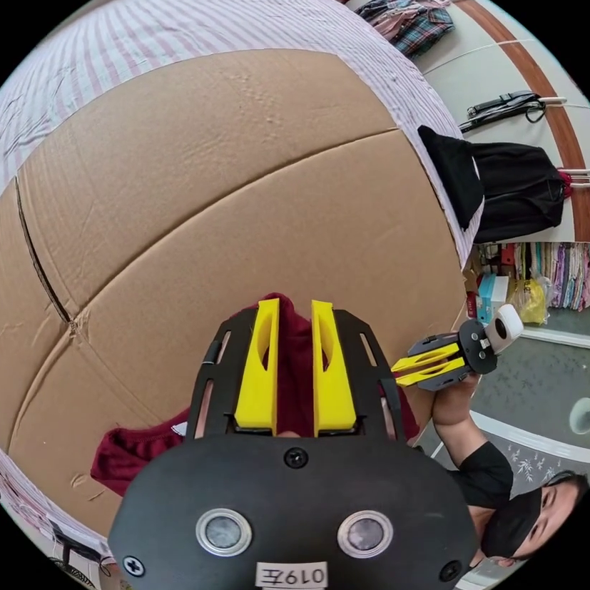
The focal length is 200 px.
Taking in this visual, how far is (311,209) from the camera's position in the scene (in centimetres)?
26.9

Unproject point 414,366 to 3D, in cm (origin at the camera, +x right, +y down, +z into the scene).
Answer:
(21.7, 12.6, 31.3)

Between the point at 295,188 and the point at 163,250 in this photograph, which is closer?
the point at 163,250

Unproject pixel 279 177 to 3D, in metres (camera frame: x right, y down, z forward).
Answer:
(-0.020, -0.159, 0.247)

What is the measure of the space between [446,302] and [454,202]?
33.5cm

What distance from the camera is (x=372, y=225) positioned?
0.319m

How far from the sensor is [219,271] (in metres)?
0.221

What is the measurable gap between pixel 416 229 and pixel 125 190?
1.663 ft

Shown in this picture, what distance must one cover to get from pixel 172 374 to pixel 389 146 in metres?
0.568

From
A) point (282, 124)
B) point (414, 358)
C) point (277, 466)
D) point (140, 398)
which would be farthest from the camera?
point (414, 358)

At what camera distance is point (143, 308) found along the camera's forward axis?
0.185 metres

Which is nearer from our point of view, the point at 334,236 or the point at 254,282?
the point at 254,282

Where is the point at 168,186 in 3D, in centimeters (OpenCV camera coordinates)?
(-14.7, -12.8, 18.8)

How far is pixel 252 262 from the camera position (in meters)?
0.237

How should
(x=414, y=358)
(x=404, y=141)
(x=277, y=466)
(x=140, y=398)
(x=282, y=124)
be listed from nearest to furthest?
1. (x=277, y=466)
2. (x=140, y=398)
3. (x=282, y=124)
4. (x=414, y=358)
5. (x=404, y=141)

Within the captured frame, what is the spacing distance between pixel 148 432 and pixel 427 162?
827 mm

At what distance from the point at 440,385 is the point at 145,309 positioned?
1.483 ft

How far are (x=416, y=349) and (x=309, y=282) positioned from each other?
0.808 ft

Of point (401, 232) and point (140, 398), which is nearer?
point (140, 398)

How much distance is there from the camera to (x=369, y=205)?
317 mm

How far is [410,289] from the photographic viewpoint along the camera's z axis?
370 mm

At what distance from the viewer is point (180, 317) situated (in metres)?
0.204

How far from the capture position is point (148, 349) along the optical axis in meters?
0.187
